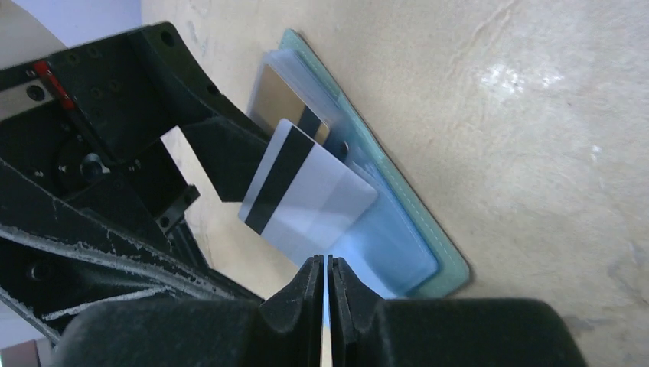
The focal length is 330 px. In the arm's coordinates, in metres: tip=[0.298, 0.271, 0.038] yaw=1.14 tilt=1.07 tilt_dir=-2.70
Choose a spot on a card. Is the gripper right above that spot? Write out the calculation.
Card: pixel (307, 199)
Where the gripper would land: (362, 259)
Gap right in the picture ≈ -0.022 m
Gap up in the picture ≈ 0.028 m
Picture right, in the arm's axes = (cos(yaw), sin(yaw)) = (cos(1.14), sin(1.14)) = (0.418, 0.909)
Picture up, in the arm's axes = (-sin(yaw), cos(yaw)) = (-0.909, 0.418)
Move = gap right · picture right + gap up · picture up = -0.022 · (0.418, 0.909) + 0.028 · (-0.909, 0.418) = (-0.035, -0.008) m
Goal = tip + move = (0.298, 0.271) + (-0.035, -0.008) = (0.263, 0.263) m
Distance to move = √((-0.035)² + (-0.008)²) = 0.036 m
Lined up (within 0.02 m)? 0.036 ≥ 0.02, so no
